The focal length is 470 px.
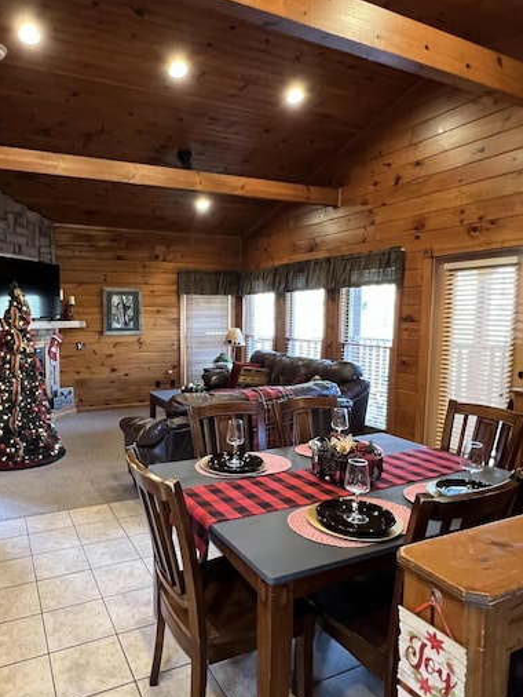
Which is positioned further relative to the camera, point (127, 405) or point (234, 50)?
point (127, 405)

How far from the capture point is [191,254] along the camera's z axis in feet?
25.3

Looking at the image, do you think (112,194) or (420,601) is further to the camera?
(112,194)

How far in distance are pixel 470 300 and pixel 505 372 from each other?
28.6 inches

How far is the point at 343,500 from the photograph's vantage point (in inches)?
69.7

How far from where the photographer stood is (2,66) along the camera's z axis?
395 cm

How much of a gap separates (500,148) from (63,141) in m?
4.22

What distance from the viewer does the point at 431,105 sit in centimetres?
490

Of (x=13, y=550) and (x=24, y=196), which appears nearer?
(x=13, y=550)

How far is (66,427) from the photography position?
5.86 m

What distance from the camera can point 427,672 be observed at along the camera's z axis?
2.44 feet

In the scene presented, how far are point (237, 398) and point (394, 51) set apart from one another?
2294 mm

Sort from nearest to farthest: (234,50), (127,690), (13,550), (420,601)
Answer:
(420,601) → (127,690) → (13,550) → (234,50)

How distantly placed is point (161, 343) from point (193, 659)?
6403 mm

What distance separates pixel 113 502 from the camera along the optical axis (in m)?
3.59

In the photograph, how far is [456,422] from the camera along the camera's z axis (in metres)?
4.40

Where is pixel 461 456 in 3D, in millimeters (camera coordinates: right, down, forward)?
(978, 554, 2542)

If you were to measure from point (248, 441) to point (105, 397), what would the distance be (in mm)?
4952

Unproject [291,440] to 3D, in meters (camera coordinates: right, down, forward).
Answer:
(0.15, 0.57, 2.92)

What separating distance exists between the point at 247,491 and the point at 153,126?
448cm

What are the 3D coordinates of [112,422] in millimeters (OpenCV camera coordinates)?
(-2115, 1034, 6274)

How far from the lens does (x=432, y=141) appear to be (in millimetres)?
4891

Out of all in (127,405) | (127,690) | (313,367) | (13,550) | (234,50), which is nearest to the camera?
(127,690)
